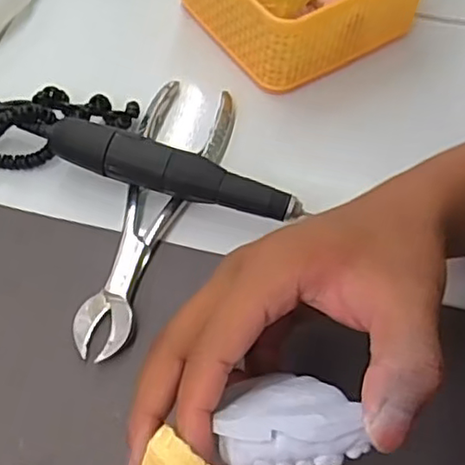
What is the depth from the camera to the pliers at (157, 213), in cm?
37.4
